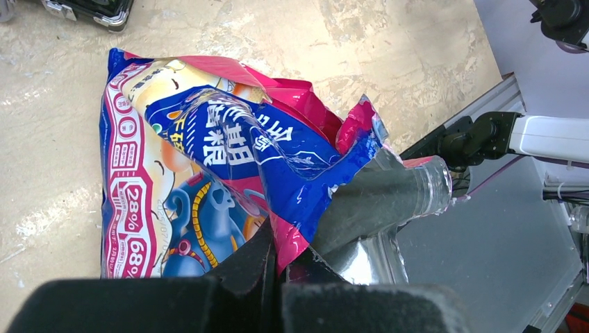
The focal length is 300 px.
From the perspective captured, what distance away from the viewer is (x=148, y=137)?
0.850ft

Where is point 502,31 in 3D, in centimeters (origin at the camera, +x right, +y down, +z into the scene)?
(45.1, -30.6, 65.5)

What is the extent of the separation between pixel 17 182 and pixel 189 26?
0.272 m

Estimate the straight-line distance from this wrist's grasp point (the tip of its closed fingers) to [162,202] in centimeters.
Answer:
14.4

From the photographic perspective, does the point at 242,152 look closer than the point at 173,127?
Yes

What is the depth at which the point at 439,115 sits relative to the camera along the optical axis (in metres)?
0.592

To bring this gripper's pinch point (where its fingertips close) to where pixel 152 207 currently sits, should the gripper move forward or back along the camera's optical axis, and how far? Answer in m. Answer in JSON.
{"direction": "forward", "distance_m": 0.102}

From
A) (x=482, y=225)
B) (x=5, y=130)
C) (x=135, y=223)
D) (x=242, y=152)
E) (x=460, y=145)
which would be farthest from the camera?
(x=482, y=225)

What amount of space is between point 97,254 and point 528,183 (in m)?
0.861

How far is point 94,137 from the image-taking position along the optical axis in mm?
350

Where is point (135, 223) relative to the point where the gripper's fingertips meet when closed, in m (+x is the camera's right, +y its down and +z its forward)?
(-0.134, 0.023, 0.108)

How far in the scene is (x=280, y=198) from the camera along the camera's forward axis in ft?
0.328

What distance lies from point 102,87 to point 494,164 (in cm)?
73.2

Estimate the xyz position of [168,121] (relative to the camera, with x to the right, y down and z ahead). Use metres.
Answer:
(-0.079, -0.029, 0.180)

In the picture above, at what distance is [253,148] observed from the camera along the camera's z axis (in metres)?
0.123

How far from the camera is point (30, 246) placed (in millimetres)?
322

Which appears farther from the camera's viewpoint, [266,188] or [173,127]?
[173,127]

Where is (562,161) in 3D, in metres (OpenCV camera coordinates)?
(0.370, -0.011, 0.414)

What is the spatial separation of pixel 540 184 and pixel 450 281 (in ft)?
1.226

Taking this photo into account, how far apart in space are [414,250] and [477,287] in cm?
19.7

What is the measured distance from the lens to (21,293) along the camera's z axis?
1.044 ft

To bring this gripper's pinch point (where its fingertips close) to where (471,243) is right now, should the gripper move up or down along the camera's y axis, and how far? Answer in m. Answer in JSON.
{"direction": "down", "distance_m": 0.128}

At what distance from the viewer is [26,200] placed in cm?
32.2

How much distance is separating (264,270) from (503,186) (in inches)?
29.27

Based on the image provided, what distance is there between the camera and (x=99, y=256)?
34.7 centimetres

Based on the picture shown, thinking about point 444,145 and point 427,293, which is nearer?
point 427,293

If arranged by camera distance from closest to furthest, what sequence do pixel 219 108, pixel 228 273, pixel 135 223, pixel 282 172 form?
pixel 228 273 → pixel 282 172 → pixel 219 108 → pixel 135 223
